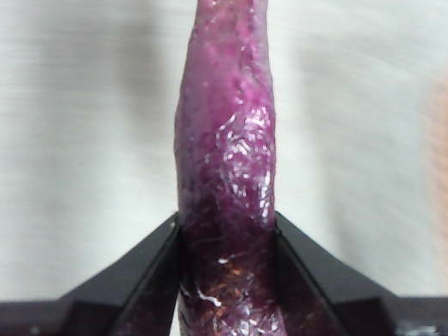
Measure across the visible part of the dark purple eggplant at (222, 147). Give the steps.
Real span ~ 2.9 cm
Endpoints: (175, 150), (274, 145)
Span in the image = sqrt((274 - 175)**2 + (150 - 145)**2) = 99 px
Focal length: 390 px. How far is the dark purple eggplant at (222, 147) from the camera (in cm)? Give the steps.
Depth = focal length * real span / span in the image = 390 * 2.9 / 99 = 11.4 cm
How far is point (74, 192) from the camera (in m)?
0.321
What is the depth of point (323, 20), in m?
0.460
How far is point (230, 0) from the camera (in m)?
0.121
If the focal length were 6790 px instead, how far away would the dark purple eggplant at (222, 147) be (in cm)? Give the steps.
Depth = focal length * real span / span in the image = 6790 * 2.9 / 99 = 198.9 cm
